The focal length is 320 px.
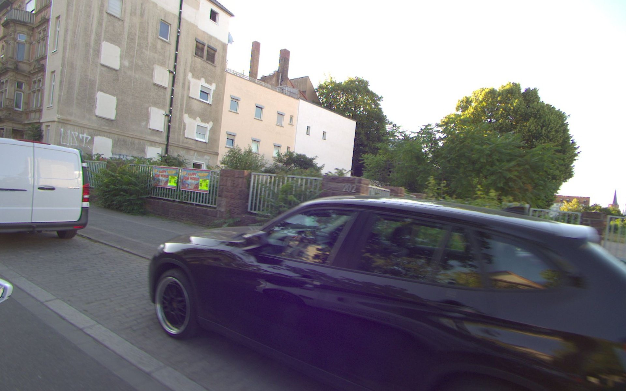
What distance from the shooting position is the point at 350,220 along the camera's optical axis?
232 centimetres

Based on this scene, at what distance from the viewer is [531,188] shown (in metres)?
12.7

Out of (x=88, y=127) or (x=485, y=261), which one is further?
(x=88, y=127)

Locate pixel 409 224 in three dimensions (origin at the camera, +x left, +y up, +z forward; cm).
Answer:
(-64, -13, 215)

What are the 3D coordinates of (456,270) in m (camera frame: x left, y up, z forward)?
(-1.42, -0.64, 3.21)

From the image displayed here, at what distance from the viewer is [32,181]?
5640 mm

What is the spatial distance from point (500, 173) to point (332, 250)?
11574 millimetres

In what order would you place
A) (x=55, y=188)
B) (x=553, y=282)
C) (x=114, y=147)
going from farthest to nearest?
1. (x=114, y=147)
2. (x=55, y=188)
3. (x=553, y=282)

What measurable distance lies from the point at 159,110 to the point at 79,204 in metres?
24.1

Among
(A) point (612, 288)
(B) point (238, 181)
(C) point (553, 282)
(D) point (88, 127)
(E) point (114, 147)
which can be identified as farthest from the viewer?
(E) point (114, 147)

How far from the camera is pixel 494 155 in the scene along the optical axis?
43.3 feet

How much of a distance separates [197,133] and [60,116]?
10.8 metres

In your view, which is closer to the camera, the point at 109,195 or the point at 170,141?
the point at 109,195

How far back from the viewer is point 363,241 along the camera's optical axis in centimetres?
221

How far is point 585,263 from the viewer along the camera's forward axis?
1679 millimetres

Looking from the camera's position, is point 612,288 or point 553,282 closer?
point 612,288

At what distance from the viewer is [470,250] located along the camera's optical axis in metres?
1.91

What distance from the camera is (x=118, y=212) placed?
11.6 m

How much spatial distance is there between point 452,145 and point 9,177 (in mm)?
13924

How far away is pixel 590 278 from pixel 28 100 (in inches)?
1389

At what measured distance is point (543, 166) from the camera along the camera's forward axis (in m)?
13.1

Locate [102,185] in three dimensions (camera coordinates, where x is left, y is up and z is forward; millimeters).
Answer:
(7480, 650, 11356)

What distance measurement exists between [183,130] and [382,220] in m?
30.8
